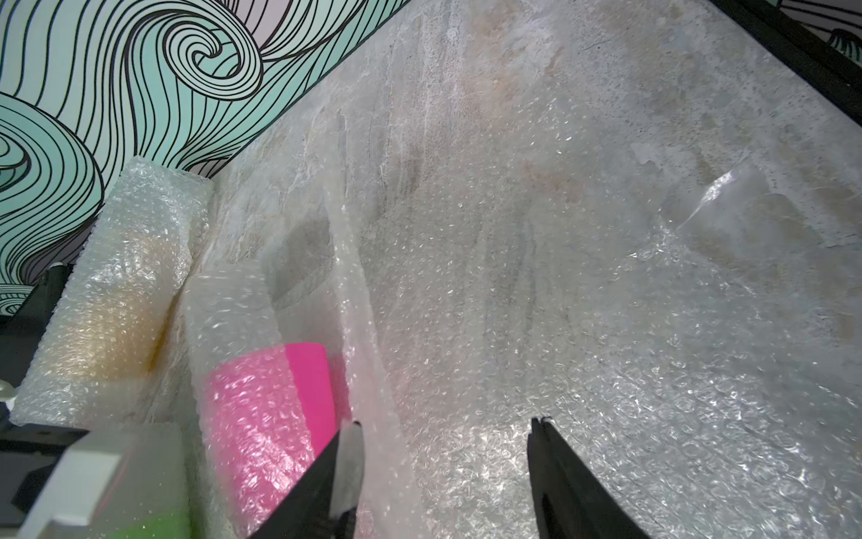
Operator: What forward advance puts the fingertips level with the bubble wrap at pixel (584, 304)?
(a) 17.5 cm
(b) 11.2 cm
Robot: (b)
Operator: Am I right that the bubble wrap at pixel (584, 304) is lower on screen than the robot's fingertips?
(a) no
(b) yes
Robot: (a)
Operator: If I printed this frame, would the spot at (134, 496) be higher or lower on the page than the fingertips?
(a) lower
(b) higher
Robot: (a)
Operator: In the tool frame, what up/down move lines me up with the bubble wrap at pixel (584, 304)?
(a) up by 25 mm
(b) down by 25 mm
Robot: (b)
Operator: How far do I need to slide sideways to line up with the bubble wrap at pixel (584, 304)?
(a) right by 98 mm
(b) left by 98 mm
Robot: (a)
